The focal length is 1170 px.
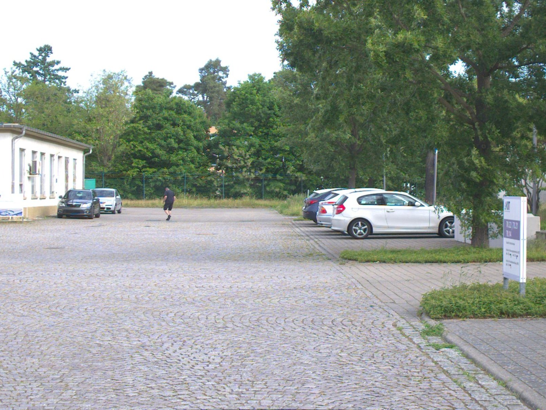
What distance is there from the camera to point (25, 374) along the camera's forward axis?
9530 mm

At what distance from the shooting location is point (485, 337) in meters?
11.6

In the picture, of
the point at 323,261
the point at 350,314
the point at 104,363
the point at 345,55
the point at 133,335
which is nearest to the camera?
the point at 104,363

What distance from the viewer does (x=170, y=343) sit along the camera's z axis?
1135cm

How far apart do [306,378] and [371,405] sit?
1099 mm

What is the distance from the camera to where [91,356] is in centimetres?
1058

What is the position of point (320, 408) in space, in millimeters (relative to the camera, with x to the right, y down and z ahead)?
(325, 1388, 8043)

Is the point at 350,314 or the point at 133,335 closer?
the point at 133,335

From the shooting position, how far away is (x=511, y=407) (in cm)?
818

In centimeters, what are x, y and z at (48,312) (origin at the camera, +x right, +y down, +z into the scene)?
(-272, 129, 1419)

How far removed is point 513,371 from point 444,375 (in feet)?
1.88

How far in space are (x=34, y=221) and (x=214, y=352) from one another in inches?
1482

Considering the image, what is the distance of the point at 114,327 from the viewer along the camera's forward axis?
1261cm

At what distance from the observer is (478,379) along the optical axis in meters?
9.22

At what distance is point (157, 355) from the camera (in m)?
10.6

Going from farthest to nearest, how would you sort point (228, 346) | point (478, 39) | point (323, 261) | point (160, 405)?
1. point (323, 261)
2. point (478, 39)
3. point (228, 346)
4. point (160, 405)

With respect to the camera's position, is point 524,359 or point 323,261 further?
point 323,261

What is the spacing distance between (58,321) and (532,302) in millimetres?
5421

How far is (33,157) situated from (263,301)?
41450 millimetres

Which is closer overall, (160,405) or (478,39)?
(160,405)

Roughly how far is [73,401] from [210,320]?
491 cm

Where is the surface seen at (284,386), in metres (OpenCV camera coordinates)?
(0.09, 1.38, 8.99)

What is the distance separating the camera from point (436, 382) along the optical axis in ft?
29.8
